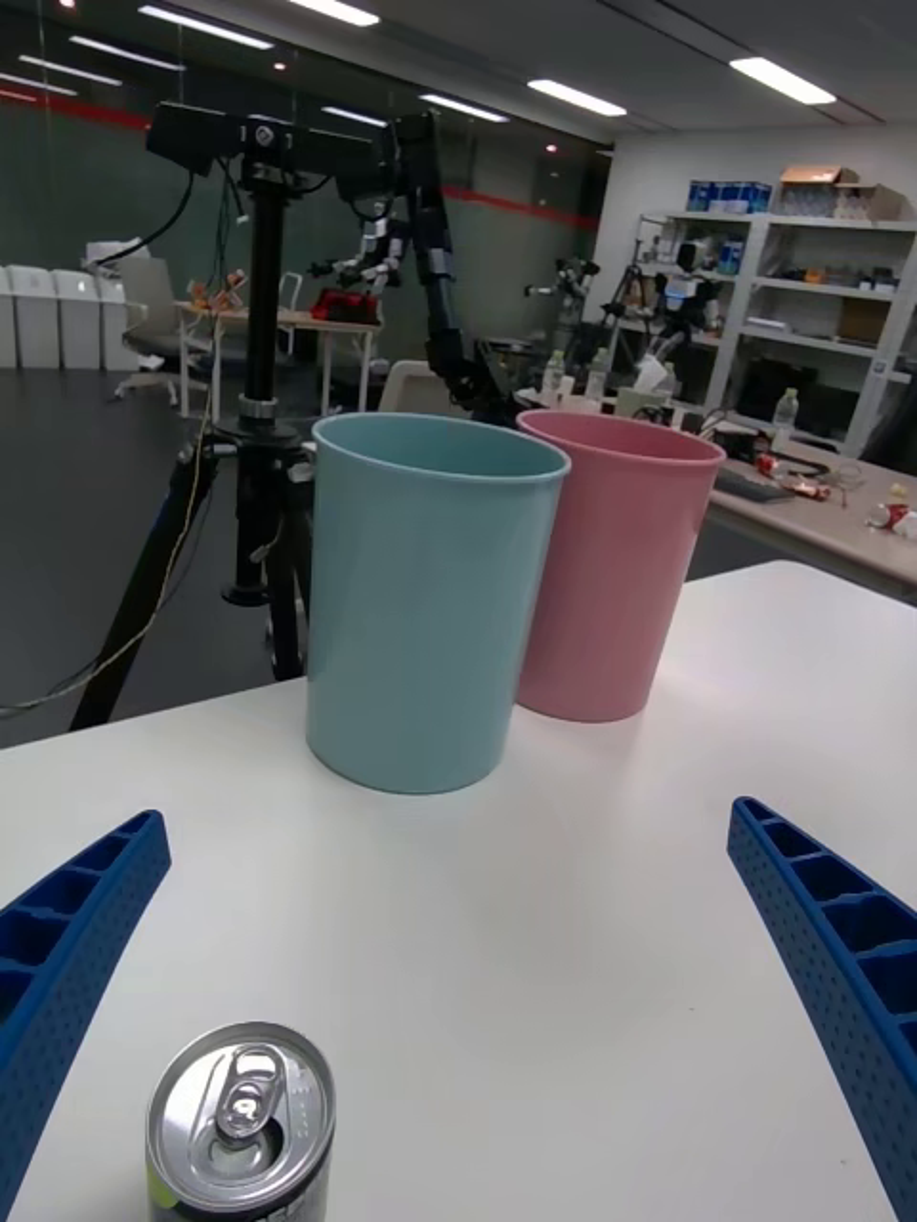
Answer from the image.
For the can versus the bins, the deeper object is the bins.
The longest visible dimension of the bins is 27.0 centimetres.
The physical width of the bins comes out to 14.1 centimetres.
